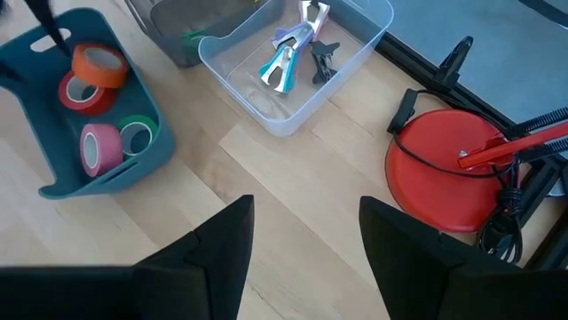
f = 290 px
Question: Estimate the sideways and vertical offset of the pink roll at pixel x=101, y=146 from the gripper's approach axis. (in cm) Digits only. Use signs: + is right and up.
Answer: (-21.7, -4.5)

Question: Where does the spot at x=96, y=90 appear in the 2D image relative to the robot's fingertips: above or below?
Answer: above

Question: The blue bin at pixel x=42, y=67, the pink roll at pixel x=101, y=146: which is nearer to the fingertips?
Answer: pink roll

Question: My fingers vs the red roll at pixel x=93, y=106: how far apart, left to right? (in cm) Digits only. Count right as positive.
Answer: -25.4

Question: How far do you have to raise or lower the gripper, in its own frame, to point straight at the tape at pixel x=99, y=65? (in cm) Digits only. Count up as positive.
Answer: 4.0

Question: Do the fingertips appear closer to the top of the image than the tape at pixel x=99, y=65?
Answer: no

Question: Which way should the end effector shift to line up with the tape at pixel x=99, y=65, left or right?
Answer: left

